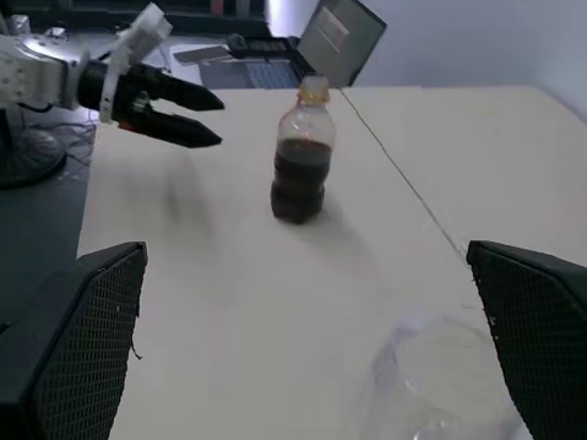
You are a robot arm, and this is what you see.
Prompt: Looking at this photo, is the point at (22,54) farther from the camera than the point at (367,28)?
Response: No

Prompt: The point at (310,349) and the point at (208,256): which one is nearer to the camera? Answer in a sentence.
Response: The nearer to the camera, of the point at (310,349) and the point at (208,256), is the point at (310,349).

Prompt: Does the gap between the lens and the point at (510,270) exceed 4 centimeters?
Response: Yes

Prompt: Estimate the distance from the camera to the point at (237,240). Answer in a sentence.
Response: The point at (237,240) appears at a camera distance of 50.0 centimeters.

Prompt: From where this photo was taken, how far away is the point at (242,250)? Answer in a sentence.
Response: Measured from the camera, the point at (242,250) is 49.0 centimeters away.

